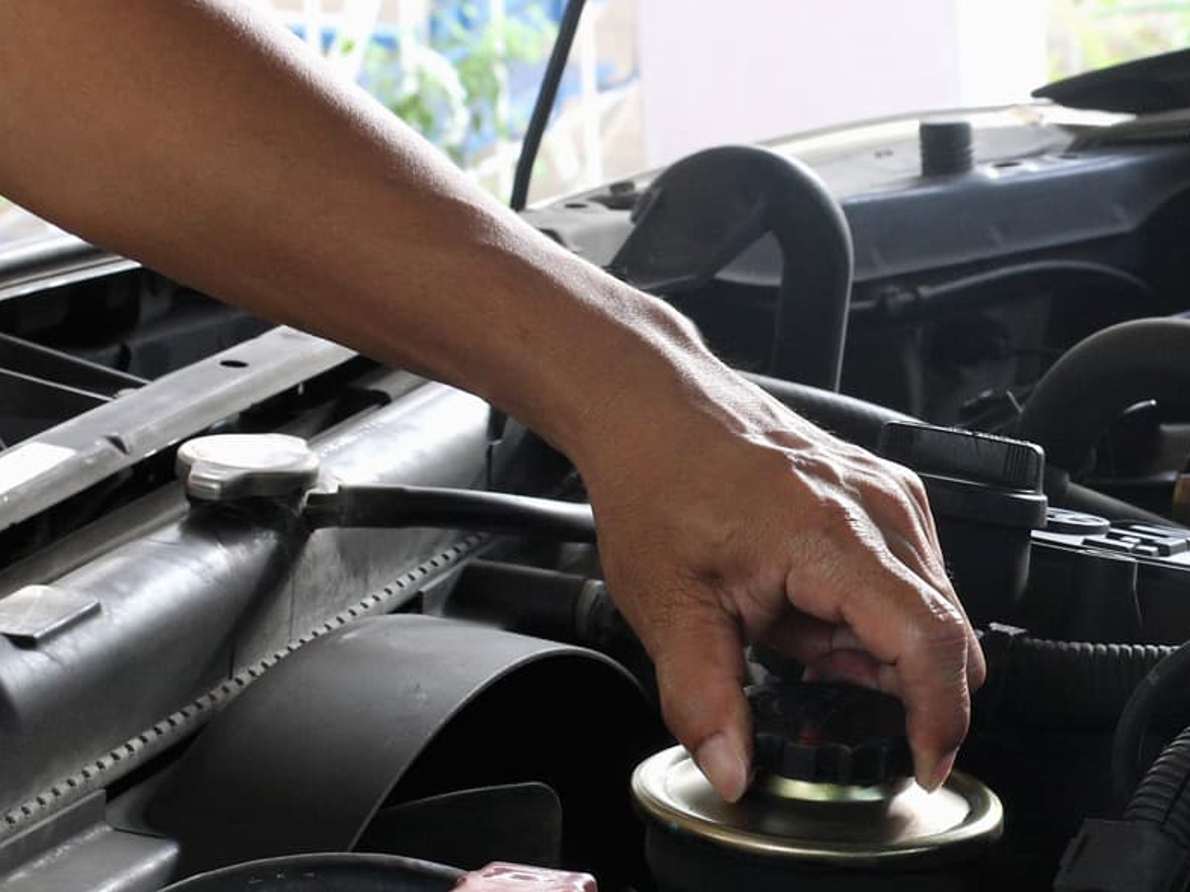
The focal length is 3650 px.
> Looking at this photo, what's the depth of the black filter cap?
[a] 31.3 centimeters
[b] 114.0 centimeters
[c] 74.1 centimeters
[d] 48.2 centimeters
b
> Distance between the ribbed hose at [1178, 821] and the black filter cap at [828, 735] please
[a] 11.6 centimeters
[b] 7.4 centimeters
a
> For this image, is the ribbed hose at [1178, 821] less than 46 centimeters away from the camera?
[a] No
[b] Yes
a
